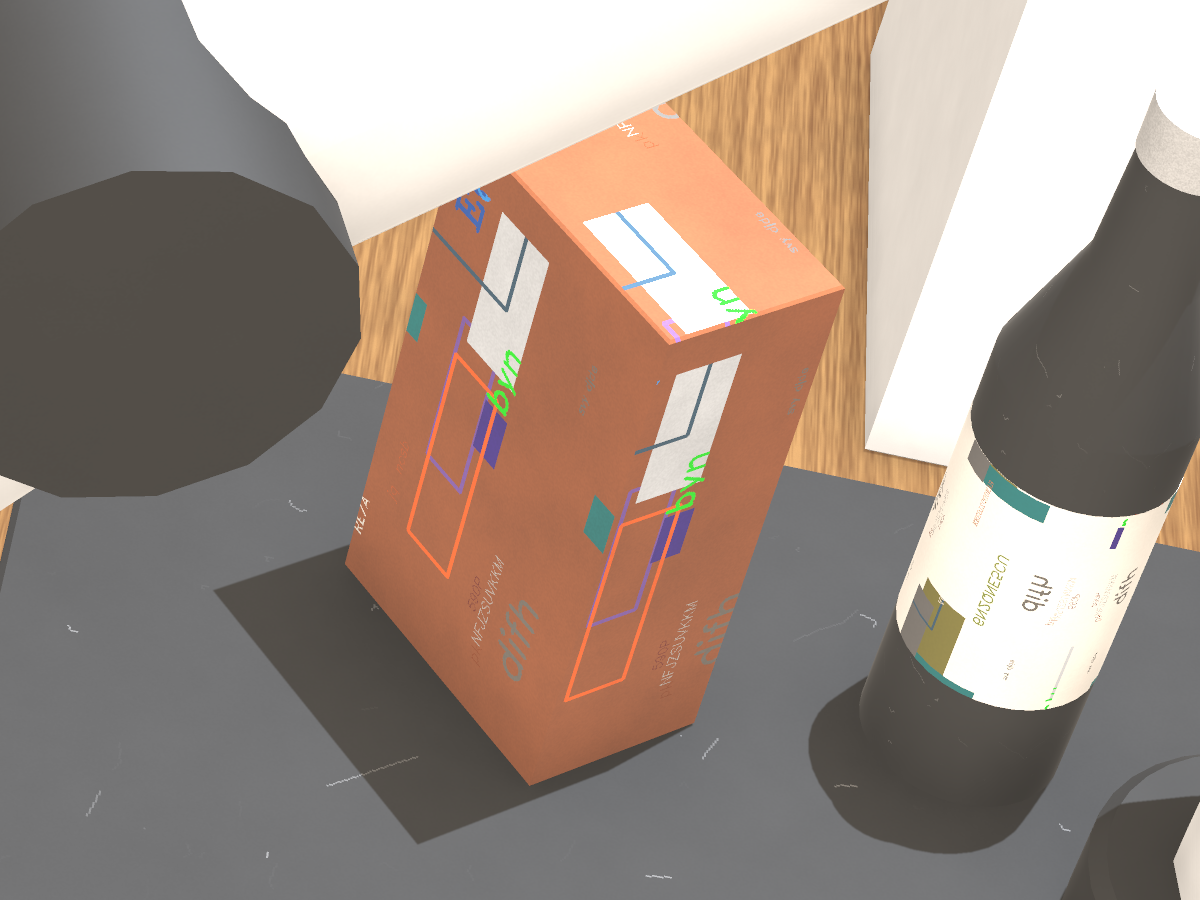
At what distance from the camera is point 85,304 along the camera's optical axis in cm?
81.6

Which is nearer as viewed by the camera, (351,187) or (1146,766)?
(351,187)

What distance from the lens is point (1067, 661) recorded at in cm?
121.2

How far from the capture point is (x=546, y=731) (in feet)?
3.934

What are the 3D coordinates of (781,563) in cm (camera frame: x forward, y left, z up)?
(130.4, -5.3, -3.3)

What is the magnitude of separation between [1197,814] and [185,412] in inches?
16.97

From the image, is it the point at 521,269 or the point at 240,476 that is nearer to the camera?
the point at 521,269

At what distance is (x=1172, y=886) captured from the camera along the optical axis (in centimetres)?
119.2

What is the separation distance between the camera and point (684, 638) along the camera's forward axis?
1.210 metres

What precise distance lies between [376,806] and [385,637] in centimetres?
6.5

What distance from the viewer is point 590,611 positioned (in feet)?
3.839

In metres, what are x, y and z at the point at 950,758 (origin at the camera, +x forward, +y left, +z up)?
(1.237, -0.098, -0.086)

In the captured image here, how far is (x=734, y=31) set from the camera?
85.0cm

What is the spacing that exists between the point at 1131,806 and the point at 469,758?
0.182 metres

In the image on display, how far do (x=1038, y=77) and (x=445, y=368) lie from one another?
4.592 feet

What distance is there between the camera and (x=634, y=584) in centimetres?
117.5

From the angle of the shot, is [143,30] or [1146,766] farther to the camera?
[1146,766]
